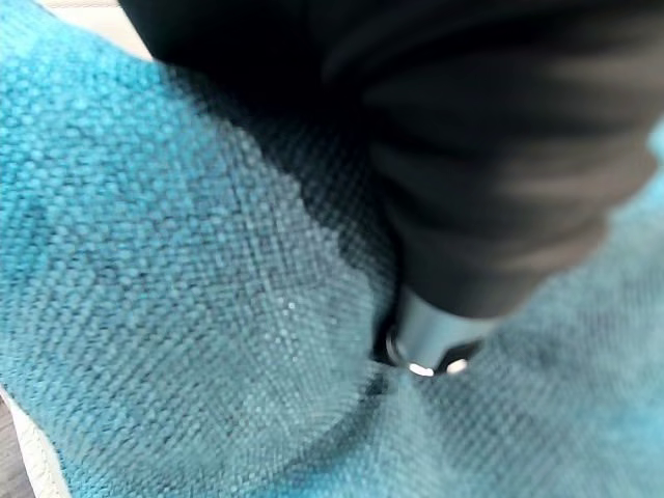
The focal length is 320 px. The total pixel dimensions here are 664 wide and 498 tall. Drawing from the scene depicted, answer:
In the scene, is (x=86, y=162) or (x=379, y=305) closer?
(x=86, y=162)

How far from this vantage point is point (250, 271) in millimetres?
71

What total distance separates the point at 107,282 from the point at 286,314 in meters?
0.037

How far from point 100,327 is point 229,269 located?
0.093 feet

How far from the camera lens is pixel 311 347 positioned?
8.3cm

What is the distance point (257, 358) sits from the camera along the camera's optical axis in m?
0.079

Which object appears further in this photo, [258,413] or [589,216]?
[258,413]

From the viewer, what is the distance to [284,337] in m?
0.079

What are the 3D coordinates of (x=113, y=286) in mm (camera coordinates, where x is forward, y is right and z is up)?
(66, -45, -4)

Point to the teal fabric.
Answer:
(188, 270)

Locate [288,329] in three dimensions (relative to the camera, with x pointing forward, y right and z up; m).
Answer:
(0.079, -0.012, -0.015)

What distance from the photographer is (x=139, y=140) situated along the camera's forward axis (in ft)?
0.206

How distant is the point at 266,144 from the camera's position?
69 mm

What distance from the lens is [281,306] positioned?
0.076m

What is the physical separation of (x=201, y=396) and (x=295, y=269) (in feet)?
0.126

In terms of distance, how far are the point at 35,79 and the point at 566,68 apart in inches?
3.42

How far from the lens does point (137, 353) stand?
0.071m
